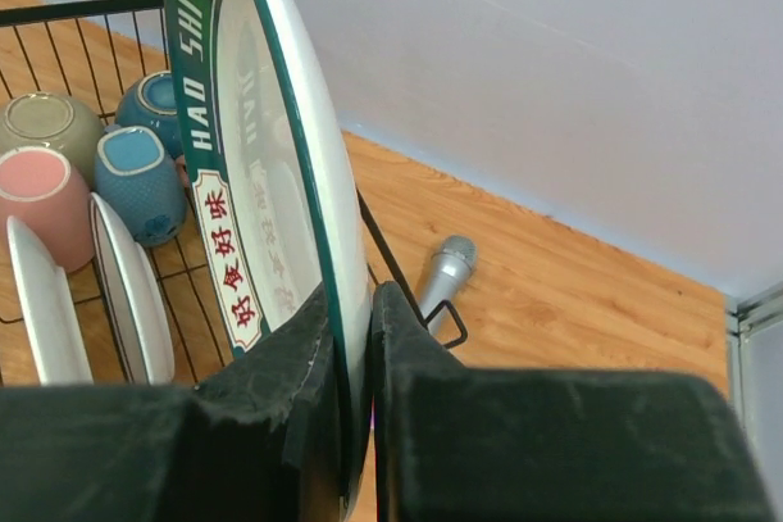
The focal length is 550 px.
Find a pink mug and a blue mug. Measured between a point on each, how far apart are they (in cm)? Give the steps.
Pink mug: at (36, 185), depth ≈ 43.3 cm
Blue mug: at (139, 185), depth ≈ 47.1 cm
Gap across the image ≈ 6.6 cm
Depth gap = 47.1 - 43.3 = 3.8 cm
Straight-line distance = √(gap across the image² + depth gap²) = √(6.6² + 3.8²) = 7.6 cm
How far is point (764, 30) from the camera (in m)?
0.478
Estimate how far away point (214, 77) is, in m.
0.227
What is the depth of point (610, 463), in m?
0.031
